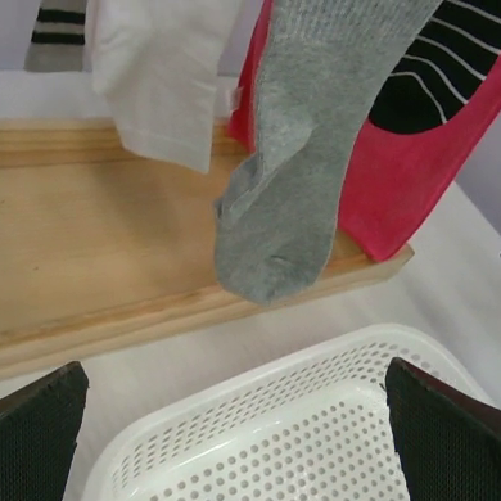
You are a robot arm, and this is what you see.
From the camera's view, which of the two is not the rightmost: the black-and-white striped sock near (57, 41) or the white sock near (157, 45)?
the black-and-white striped sock
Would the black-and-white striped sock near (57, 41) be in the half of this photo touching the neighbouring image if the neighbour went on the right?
no
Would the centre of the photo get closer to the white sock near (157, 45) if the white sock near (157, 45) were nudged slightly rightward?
yes
